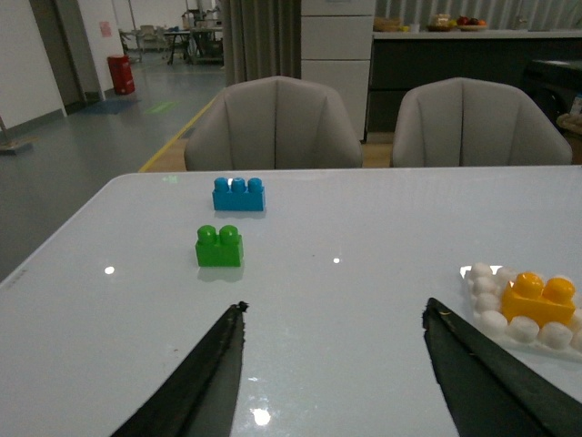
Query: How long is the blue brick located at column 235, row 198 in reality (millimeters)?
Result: 99
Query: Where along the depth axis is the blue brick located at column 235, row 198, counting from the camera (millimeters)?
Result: 697
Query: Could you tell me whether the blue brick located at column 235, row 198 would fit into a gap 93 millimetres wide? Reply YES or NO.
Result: YES.
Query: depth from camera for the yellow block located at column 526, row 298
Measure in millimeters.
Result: 412
